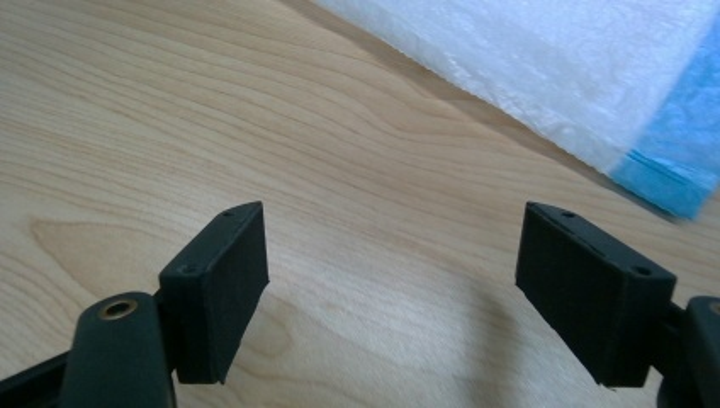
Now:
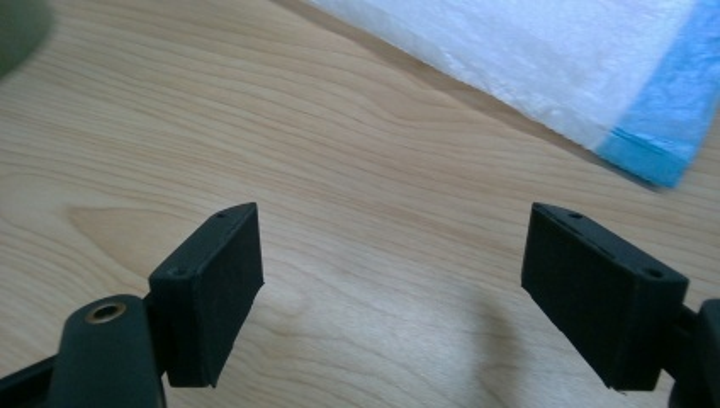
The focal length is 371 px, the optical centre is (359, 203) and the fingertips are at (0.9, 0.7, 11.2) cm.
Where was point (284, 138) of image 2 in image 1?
[273, 148]
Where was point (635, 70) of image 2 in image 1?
[653, 84]
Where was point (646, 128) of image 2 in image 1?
[665, 152]
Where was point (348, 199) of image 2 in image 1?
[338, 220]
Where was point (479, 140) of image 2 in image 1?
[484, 157]
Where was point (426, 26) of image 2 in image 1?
[430, 28]
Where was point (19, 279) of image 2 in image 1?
out of view
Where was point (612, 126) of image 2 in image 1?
[628, 149]
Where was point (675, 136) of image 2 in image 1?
[696, 163]
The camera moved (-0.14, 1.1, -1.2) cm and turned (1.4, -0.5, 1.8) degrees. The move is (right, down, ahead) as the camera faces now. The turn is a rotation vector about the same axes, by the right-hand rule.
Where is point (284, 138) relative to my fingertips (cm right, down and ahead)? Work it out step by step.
Same point in image 1: (273, 148)
Lens distortion: small
Without the rotation = (273, 148) rotated by (-1.4, 0.5, -1.8) degrees = (275, 160)
Parallax in y = 160 − 138 = 22 px
Pixels from centre = 160 − 203 = -43 px
Depth = (focal length × move down − pixels from centre × move ahead) ÷ parallax = (371 × 1.1 − (-43) × (-1.2)) ÷ 22 = (408.1 − 51.6) ÷ 22 = 356.5 ÷ 22 = 16.2 cm
Right of the camera = (x − centre x) × depth ÷ focal length = (284 − 359) × 16.2 ÷ 371 = -3.3 cm
Down from the camera = (y − centre y) × depth ÷ focal length = (138 − 203) × 16.2 ÷ 371 = -2.8 cm
Offset = (right, down, depth) − fingertips = (-3.3, -2.8, 16.2) − (0.9, 0.7, 11.2) = (-4.2, -3.5, 5.0) cm
Would closing now pinch that exact spot? no
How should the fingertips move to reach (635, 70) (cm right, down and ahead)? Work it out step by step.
Same point in image 1: (653, 84)
Lens distortion: small
Without the rotation = (653, 84) rotated by (-1.4, 0.5, -1.8) degrees = (652, 84)
Parallax in x = 652 − 635 = 17 px
Pixels from centre = 652 − 359 = 293 px
Depth = (focal length × move right − pixels from centre × move ahead) ÷ parallax = (371 × (-0.14) − 293 × (-1.2)) ÷ 17 = (-51.94 − (-351.6)) ÷ 17 = 299.66 ÷ 17 = 17.6 cm
Right of the camera ≈ 13.3 cm
Down from the camera ≈ -6.4 cm
Offset = (right, down, depth) − fingertips = (13.3, -6.4, 17.6) − (0.9, 0.7, 11.2) = (12.4, -7.1, 6.4) cm
Would closing now pinch that exact spot? no
